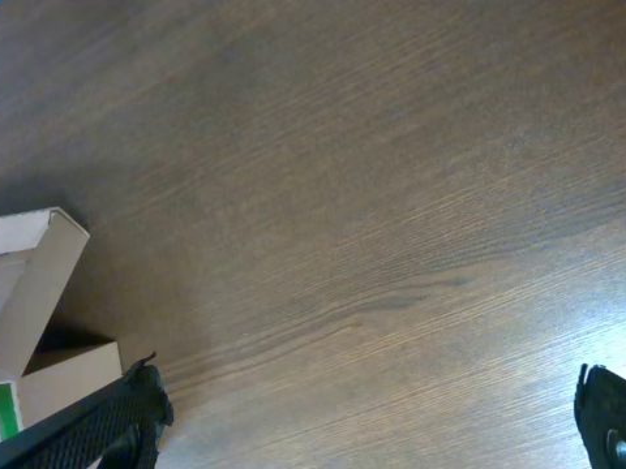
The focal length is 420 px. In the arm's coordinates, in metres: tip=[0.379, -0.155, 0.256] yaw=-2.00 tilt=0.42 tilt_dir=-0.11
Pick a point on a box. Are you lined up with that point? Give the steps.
Box: at (20, 248)
Where the gripper would land: (419, 265)
Gap right in the image ≈ -0.337 m
Gap up in the image ≈ 0.012 m
Image right, in the arm's axes = (cos(yaw), sin(yaw)) = (cos(-2.00), sin(-2.00)) = (-0.416, -0.909)
Image up, in the arm's axes = (-sin(yaw), cos(yaw)) = (0.909, -0.416)
Move = gap right * image right + gap up * image up = -0.337 * (-0.416, -0.909) + 0.012 * (0.909, -0.416) = (0.151, 0.301) m
Goal = tip + move = (0.379, -0.155) + (0.151, 0.301) = (0.530, 0.146) m
Length of the move = sqrt(0.151^2 + 0.301^2) = 0.337 m
Lined up (within 0.02 m)? 0.337 >= 0.02, so no
